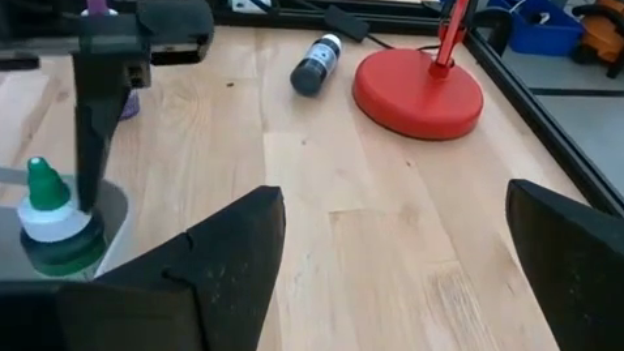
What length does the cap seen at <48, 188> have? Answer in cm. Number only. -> 2.1
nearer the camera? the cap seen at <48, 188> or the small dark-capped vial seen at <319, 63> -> cap
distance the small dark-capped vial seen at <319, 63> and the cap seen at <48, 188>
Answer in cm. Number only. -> 29.7
